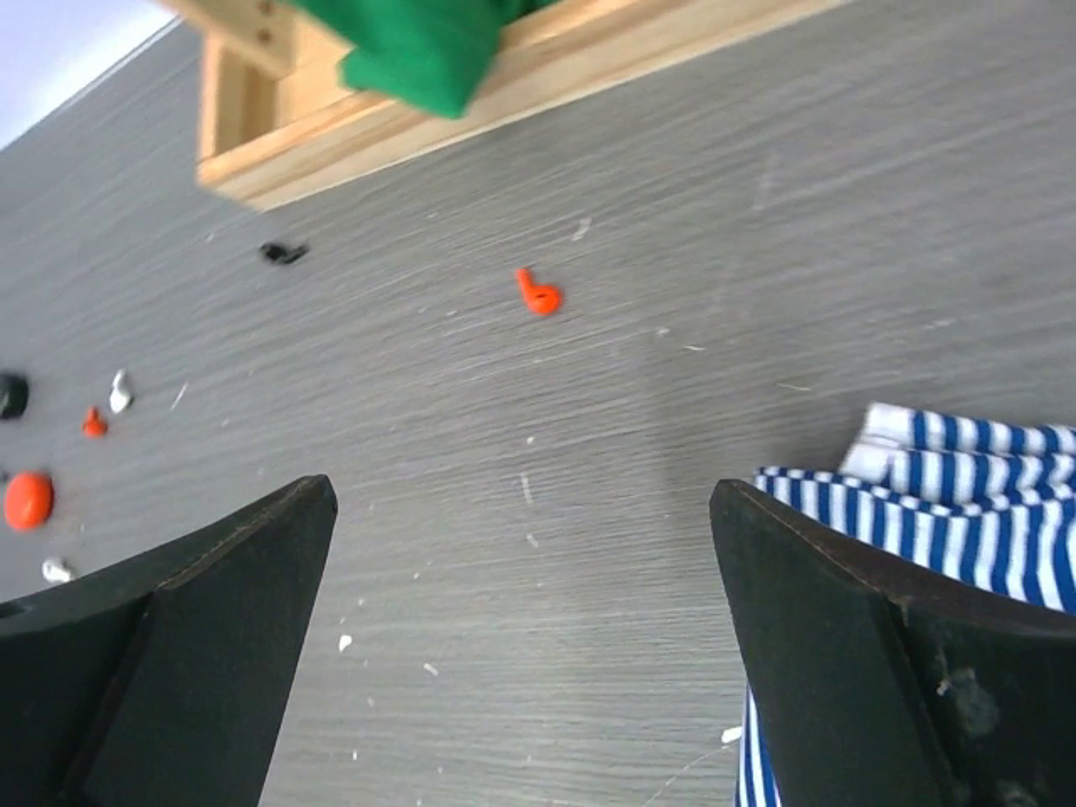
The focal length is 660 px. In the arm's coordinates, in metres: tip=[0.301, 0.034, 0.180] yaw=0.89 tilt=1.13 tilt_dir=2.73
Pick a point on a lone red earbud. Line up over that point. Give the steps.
Lone red earbud: pixel (538, 298)
Spot straight below the gripper: (710, 511)
Offset right in the image ≈ -0.080 m
Offset up in the image ≈ 0.109 m
Image right, in the arm's axes = (cos(yaw), sin(yaw)) = (cos(0.89), sin(0.89)) = (0.629, 0.777)
Image up, in the arm's axes = (-sin(yaw), cos(yaw)) = (-0.777, 0.629)
Move = offset right × image right + offset up × image up = -0.080 × (0.629, 0.777) + 0.109 × (-0.777, 0.629) = (-0.135, 0.006) m
Target = tip + move = (0.301, 0.034) + (-0.135, 0.006) = (0.166, 0.040) m
Length of the move = √((-0.135)² + 0.006²) = 0.135 m
Lined up already (within 0.02 m)? 0.135 ≥ 0.02, so no
